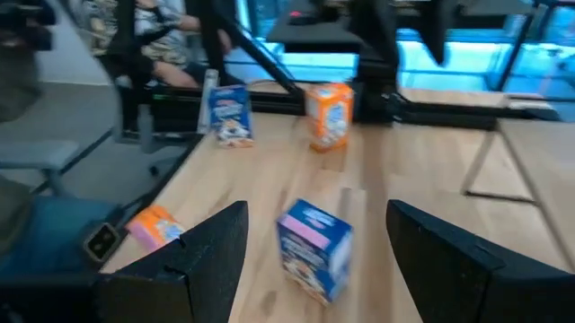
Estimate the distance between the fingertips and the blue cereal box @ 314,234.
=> ~196 millimetres
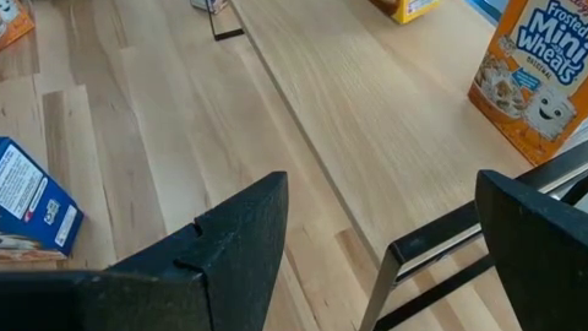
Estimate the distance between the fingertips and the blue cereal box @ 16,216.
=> ~299 millimetres
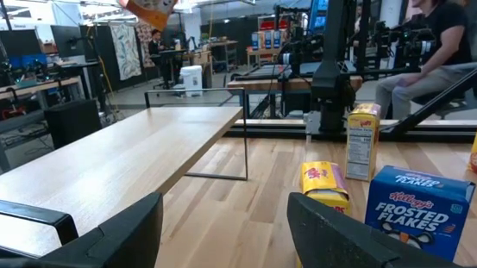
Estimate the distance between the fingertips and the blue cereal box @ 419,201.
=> ~229 millimetres
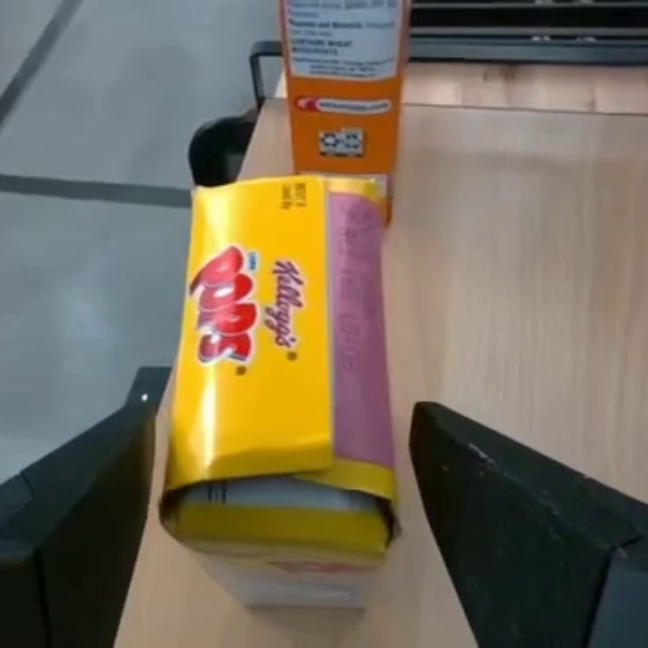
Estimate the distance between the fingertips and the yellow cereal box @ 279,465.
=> ~23 millimetres
